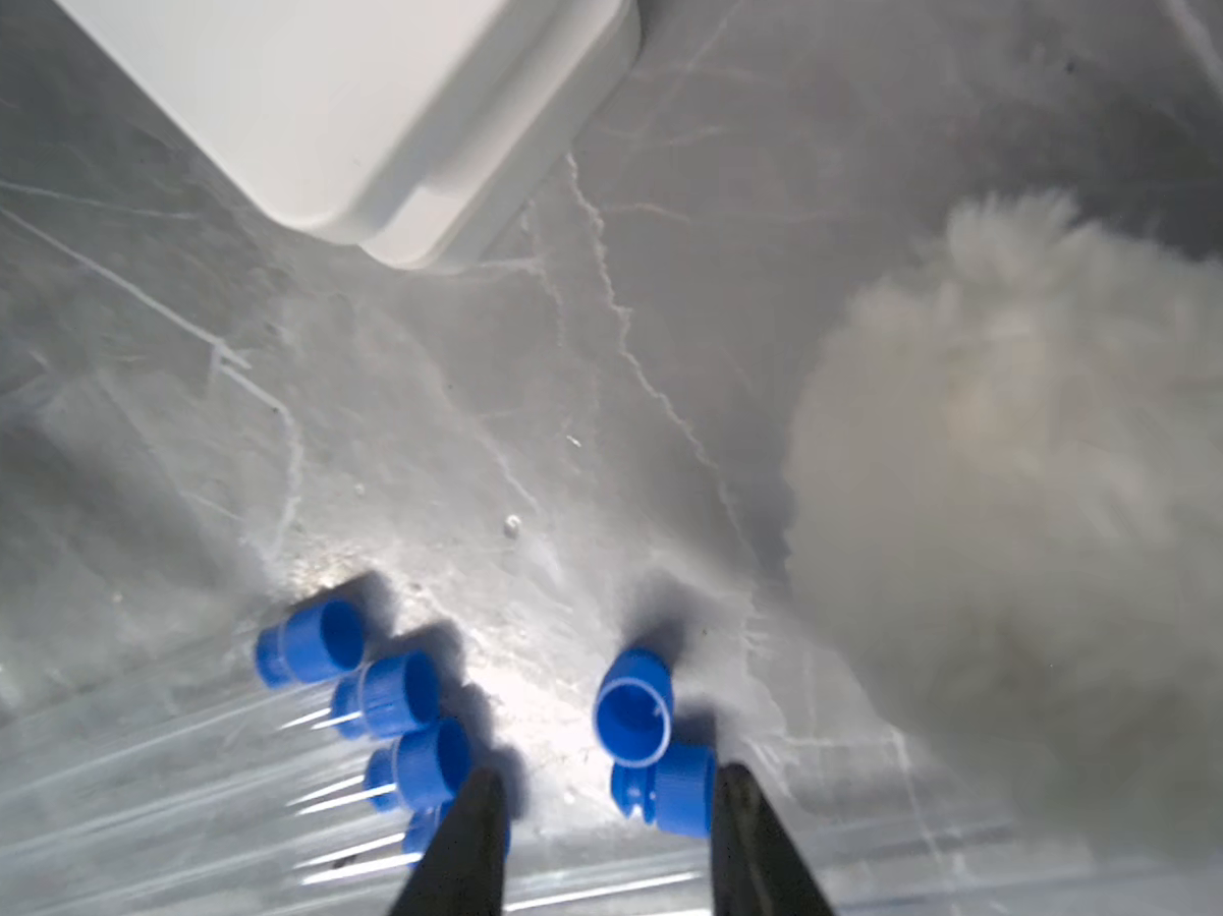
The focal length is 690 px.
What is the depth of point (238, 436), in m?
0.16
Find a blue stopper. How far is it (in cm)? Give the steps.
Pixel: (633, 696)
Edge pixels: (595, 704), (672, 710)
Apparent span = sqrt((672 - 595)^2 + (710 - 704)^2) = 77 px
Real span: about 1.5 cm
Depth = focal length * real span / apparent span = 690 * 1.5 / 77 = 13.4 cm
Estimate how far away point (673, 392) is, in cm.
14.0
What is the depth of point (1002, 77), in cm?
12.6
